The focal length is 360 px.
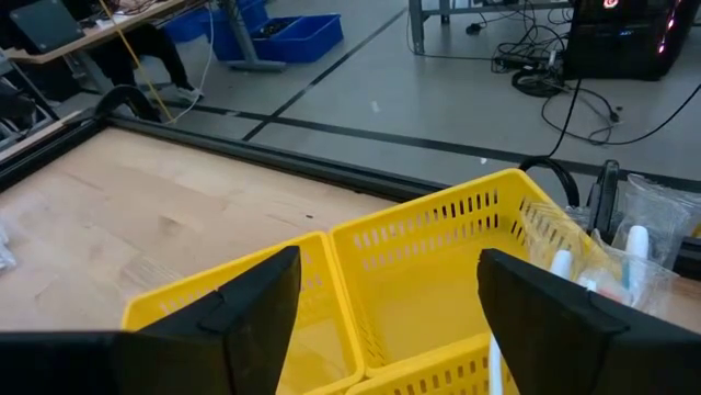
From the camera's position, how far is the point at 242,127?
2.410 m

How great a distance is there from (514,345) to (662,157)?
5.924 ft

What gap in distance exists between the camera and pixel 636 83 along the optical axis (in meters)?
1.800

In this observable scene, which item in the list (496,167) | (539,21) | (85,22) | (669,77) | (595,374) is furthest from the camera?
(539,21)

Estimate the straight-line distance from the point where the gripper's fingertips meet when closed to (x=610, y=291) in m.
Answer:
0.123

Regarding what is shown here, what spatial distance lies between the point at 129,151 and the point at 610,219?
64.1 centimetres

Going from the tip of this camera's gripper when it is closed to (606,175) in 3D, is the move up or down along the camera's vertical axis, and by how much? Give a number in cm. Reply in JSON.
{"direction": "up", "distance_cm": 3.7}

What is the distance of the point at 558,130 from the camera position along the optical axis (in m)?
1.671

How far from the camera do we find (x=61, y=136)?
0.630 metres

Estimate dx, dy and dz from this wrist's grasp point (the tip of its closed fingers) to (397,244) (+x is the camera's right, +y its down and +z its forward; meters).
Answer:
(0.025, 0.017, 0.173)

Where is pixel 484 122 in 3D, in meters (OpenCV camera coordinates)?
(0.690, -0.399, 1.846)

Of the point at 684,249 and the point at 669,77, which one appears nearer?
the point at 684,249

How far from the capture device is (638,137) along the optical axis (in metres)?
1.517

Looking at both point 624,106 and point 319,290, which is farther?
point 624,106

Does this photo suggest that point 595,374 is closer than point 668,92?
Yes

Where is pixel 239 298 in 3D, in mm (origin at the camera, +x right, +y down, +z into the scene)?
(-23, 20, 70)

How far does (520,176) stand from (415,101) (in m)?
1.999

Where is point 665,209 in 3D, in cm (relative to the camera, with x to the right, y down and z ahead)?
(15.3, 0.5, 17.1)

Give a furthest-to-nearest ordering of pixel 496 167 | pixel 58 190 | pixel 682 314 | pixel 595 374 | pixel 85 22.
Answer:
1. pixel 85 22
2. pixel 496 167
3. pixel 58 190
4. pixel 682 314
5. pixel 595 374

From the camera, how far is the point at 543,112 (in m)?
1.796

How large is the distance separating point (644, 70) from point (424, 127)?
114.7cm

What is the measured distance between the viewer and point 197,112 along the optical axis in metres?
2.769

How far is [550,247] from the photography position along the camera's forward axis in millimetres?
244

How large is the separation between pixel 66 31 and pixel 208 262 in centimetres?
215.8

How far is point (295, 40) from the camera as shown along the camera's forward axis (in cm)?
291.8

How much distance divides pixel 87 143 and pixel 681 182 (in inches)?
71.81

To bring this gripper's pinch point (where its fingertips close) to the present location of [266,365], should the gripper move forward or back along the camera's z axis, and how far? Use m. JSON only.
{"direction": "back", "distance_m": 0.032}
